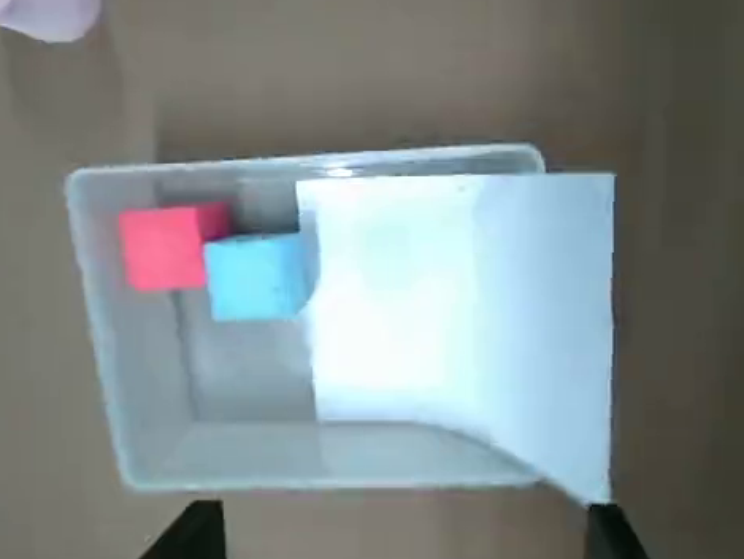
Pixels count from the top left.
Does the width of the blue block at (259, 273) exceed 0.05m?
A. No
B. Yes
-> B.
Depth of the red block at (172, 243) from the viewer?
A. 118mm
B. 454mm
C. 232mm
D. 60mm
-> B.
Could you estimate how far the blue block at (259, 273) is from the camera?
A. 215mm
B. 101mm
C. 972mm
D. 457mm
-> D.
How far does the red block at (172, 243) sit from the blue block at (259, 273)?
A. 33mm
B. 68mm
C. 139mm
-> B.
